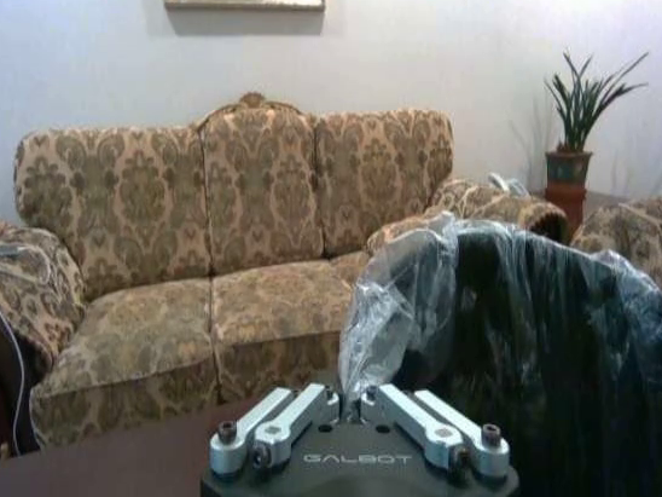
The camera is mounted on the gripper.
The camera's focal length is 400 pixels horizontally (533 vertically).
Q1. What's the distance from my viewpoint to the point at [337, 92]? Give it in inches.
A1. About 85.9 inches.

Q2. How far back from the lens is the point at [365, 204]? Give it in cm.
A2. About 194.0 centimetres.

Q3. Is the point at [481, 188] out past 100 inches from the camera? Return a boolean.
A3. False

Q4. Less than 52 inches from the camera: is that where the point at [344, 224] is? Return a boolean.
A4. False

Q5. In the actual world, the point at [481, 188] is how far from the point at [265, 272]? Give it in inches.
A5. About 41.3 inches.

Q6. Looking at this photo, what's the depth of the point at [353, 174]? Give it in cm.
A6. About 192.9 centimetres.

